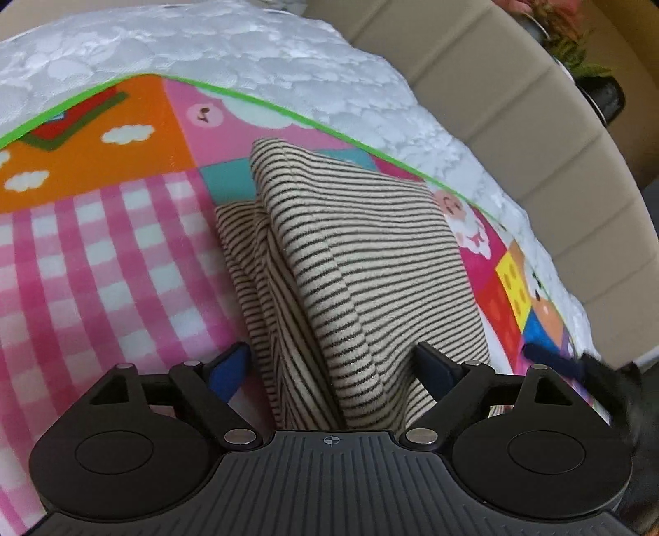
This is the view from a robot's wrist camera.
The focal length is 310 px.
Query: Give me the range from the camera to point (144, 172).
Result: about 16.2 cm
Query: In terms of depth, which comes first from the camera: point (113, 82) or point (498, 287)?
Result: point (113, 82)
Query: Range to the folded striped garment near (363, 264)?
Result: about 12.9 cm
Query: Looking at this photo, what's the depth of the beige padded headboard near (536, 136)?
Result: about 52.6 cm
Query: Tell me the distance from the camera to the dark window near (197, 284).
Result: can't see any dark window
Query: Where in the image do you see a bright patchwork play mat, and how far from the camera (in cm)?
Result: (103, 256), 13.0 cm
